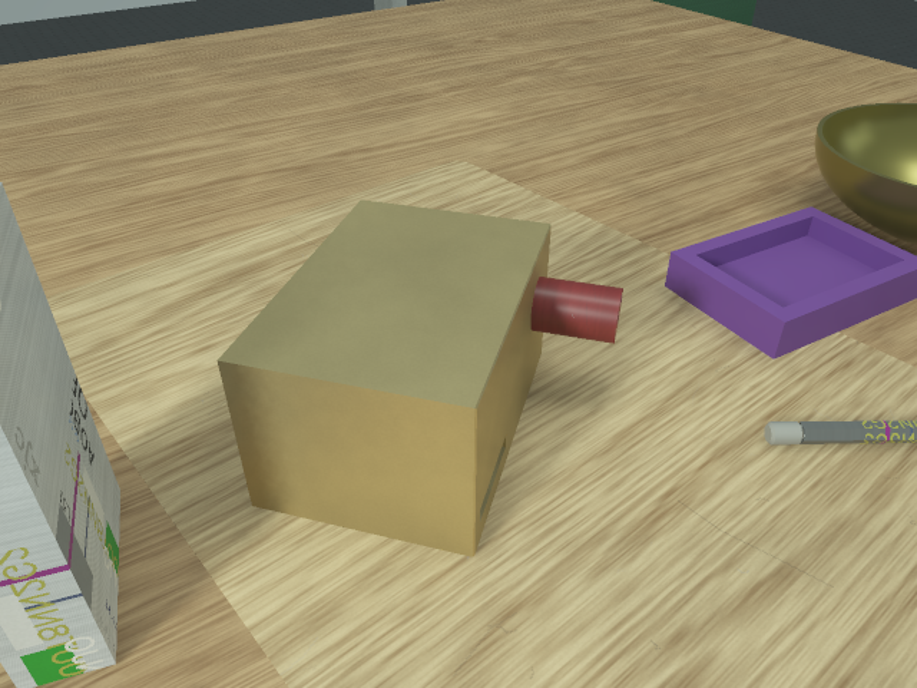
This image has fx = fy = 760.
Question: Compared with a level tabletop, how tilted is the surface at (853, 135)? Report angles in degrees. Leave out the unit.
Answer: 63

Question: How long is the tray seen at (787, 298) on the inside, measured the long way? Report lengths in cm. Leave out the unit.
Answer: 8

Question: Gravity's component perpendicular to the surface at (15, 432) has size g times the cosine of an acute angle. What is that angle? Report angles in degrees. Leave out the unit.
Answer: 90

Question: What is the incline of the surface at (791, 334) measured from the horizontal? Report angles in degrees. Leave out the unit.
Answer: 90

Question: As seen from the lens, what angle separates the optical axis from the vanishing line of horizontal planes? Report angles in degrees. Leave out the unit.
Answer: 36

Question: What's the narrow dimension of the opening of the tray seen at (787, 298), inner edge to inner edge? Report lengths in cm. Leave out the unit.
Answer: 5

